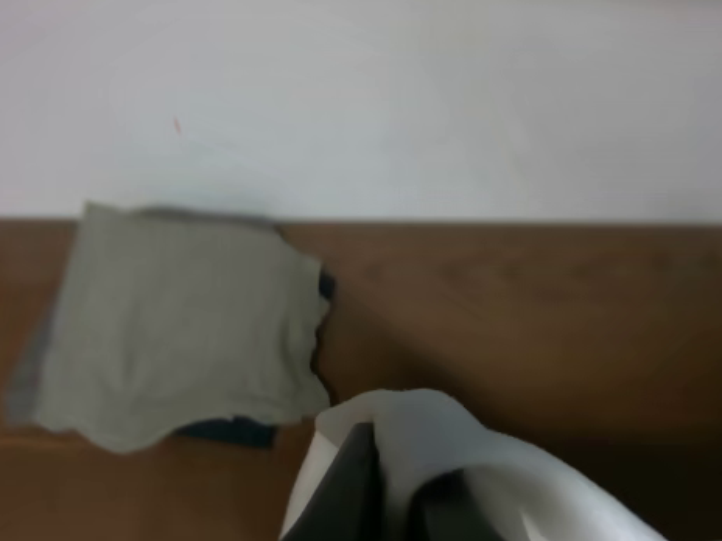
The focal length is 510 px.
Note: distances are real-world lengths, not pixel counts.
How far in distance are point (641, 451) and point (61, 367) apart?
63.7cm

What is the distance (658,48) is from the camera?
585mm

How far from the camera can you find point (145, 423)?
49.4 cm

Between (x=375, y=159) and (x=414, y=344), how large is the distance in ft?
0.861

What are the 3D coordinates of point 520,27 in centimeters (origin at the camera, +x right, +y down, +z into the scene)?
(18.4, -28.1, 56.8)

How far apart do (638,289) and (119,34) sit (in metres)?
0.753

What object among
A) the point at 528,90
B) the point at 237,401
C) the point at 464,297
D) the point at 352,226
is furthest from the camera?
the point at 352,226

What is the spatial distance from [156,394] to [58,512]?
157 millimetres

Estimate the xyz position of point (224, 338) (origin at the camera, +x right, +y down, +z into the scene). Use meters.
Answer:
(-0.145, 0.073, 0.554)

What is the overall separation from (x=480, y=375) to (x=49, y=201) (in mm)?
665

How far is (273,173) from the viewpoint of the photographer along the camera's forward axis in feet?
2.392

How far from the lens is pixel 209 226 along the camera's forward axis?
0.651 meters

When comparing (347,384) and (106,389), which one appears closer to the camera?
(106,389)

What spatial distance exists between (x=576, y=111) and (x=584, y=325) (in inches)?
11.37

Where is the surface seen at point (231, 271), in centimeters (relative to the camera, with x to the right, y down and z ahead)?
(-15.2, 0.1, 60.7)

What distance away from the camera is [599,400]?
0.603 m

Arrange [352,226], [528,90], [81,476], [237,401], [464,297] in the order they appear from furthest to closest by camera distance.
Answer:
1. [352,226]
2. [464,297]
3. [528,90]
4. [81,476]
5. [237,401]

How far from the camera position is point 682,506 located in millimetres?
523

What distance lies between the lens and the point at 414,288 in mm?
713

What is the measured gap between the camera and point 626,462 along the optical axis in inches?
21.81

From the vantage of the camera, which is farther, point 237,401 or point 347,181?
point 347,181

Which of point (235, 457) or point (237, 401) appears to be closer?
point (237, 401)

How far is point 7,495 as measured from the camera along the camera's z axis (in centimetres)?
53.4
